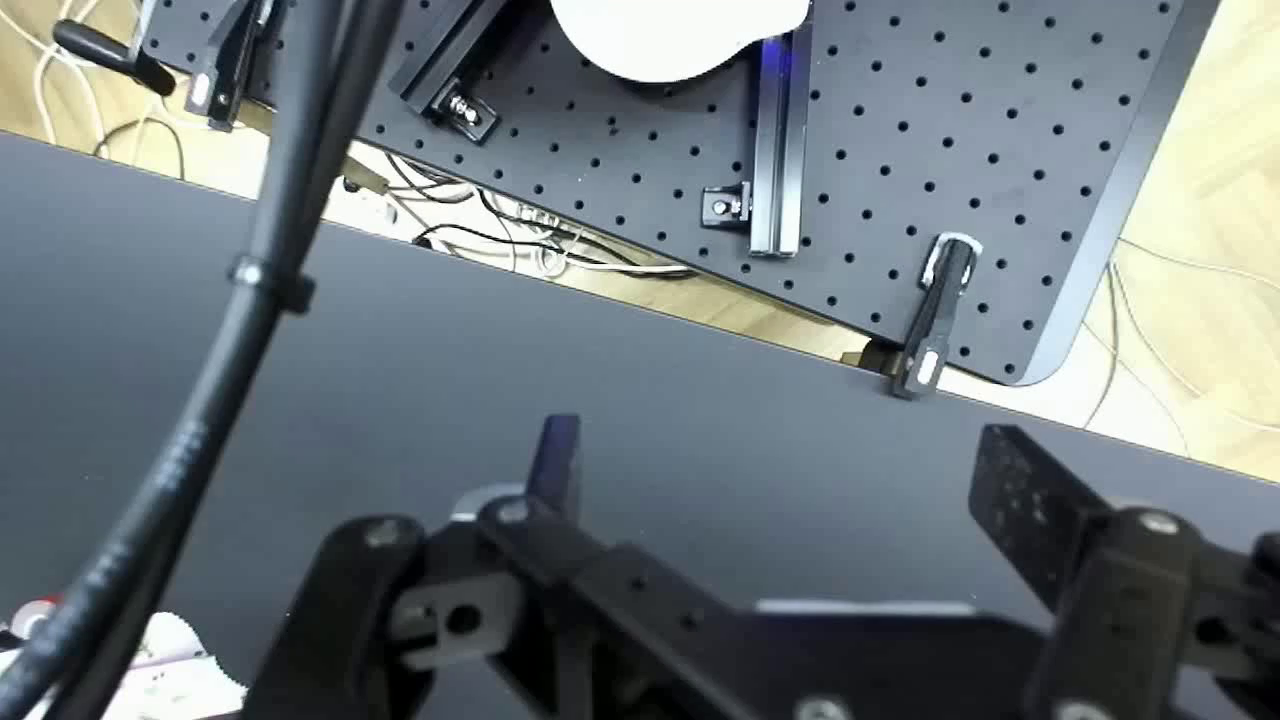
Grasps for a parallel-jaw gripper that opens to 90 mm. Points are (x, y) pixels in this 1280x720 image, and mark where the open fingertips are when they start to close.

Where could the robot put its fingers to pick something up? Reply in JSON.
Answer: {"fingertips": [[900, 306], [964, 326]]}

